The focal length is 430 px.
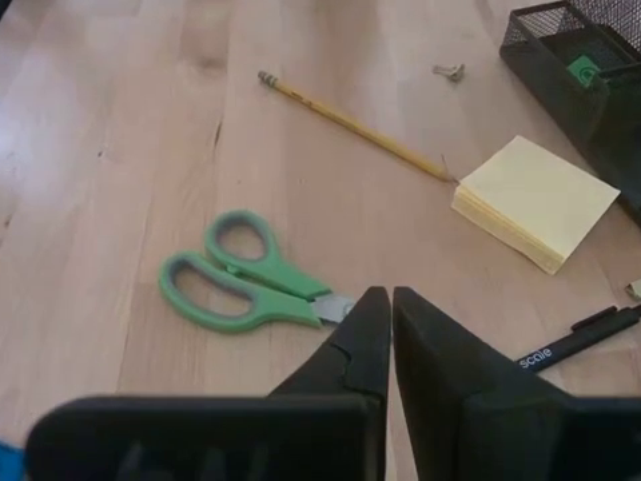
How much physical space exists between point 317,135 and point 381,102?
0.202ft

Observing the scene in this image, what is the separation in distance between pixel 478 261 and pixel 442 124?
12.0 cm

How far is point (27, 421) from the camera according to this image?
0.233 m

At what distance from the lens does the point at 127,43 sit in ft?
1.364

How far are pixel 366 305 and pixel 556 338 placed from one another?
18.9 cm

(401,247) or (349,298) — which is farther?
(401,247)

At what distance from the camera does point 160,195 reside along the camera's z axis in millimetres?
309

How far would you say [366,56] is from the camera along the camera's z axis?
0.376 metres

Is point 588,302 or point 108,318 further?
point 108,318

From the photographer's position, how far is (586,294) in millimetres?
240

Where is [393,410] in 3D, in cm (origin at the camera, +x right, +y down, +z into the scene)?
(3.7, 8.6, 21.7)

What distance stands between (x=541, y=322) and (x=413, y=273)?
77 mm

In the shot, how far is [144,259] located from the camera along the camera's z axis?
0.922ft

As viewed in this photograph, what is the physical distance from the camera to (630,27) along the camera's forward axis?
1.040 ft

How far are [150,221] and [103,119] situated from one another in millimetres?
120

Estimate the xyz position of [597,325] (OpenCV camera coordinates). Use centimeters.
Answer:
(15.1, 4.6, 22.5)

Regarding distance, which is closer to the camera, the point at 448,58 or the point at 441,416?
the point at 441,416

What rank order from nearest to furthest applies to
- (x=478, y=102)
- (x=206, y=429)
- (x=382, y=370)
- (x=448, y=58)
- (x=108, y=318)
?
1. (x=206, y=429)
2. (x=382, y=370)
3. (x=108, y=318)
4. (x=478, y=102)
5. (x=448, y=58)

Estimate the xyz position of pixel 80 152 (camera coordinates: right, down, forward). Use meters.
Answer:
(-0.181, -0.066, 0.340)

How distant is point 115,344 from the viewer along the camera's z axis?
0.252m

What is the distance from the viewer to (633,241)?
0.840 ft

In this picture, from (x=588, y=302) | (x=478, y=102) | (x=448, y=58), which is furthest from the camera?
(x=448, y=58)

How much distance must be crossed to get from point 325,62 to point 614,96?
0.744ft
